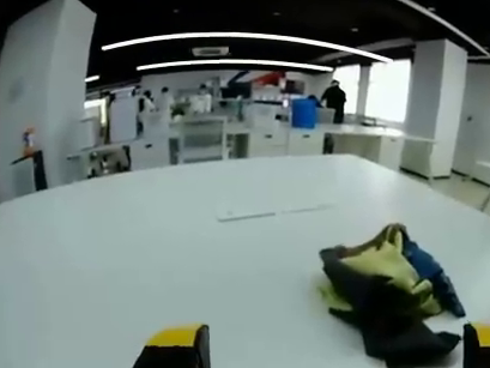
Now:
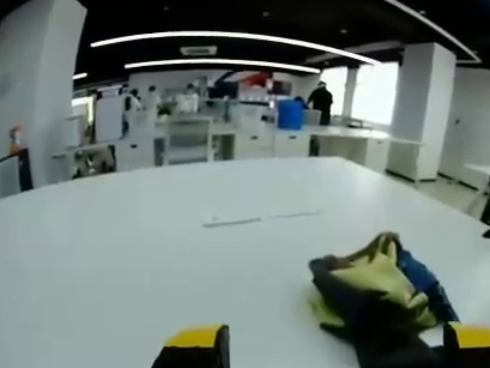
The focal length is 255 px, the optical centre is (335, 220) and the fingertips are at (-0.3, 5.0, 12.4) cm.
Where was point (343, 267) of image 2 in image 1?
[351, 255]
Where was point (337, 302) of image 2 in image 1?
[346, 289]
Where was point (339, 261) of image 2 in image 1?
[348, 251]
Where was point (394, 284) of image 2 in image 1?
[399, 270]
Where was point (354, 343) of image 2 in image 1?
[360, 328]
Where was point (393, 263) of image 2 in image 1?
[399, 252]
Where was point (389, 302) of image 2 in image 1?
[394, 287]
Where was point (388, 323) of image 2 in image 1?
[394, 308]
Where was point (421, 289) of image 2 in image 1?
[425, 276]
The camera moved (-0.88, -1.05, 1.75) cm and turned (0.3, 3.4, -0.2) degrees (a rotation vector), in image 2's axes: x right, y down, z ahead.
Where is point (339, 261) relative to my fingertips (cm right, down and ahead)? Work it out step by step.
Match in image 1: (348, 251)
Lens distortion: small
Corrected for the turn = (348, 251) rotated by (-0.3, -3.4, 0.2) degrees = (333, 252)
Shift in y = 252 - 261 = -9 px, too small to triangulate
Estimated depth: about 36.2 cm
Right of the camera: about 0.6 cm
Down from the camera: about 6.0 cm
Offset = (right, down, depth) - fingertips = (0.6, 6.0, 36.2) - (-0.3, 5.0, 12.4) = (0.9, 1.0, 23.8) cm
Between the fingers? no
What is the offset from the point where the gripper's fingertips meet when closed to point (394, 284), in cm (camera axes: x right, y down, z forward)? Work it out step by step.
Match in image 1: (399, 270)
Lens distortion: small
Corrected for the turn = (399, 270) rotated by (-0.3, -3.4, 0.2) degrees = (383, 271)
Shift in y = 271 - 284 = -13 px
Pixels from centre = 271 - 220 = 51 px
Depth = (focal length * move down - pixels from centre * move ahead) / shift = (255 * (-1.05) - 51 * 1.75) / (-13) = (-267.75 - 89.25) / (-13) = -357 / (-13) = 27.5 cm
Right of the camera: about 6.7 cm
Down from the camera: about 7.3 cm
Offset = (right, down, depth) - fingertips = (6.7, 7.3, 27.5) - (-0.3, 5.0, 12.4) = (7.0, 2.3, 15.1) cm
Between the fingers? no
